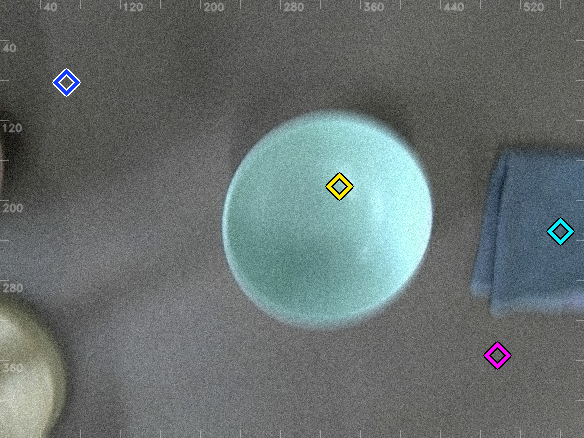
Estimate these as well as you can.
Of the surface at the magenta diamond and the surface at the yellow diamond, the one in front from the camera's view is the surface at the yellow diamond.
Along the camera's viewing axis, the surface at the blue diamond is 318 millimetres out.
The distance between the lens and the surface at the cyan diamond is 388 millimetres.
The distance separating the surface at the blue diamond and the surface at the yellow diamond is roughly 196 millimetres.
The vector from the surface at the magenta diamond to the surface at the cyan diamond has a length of 116 millimetres.
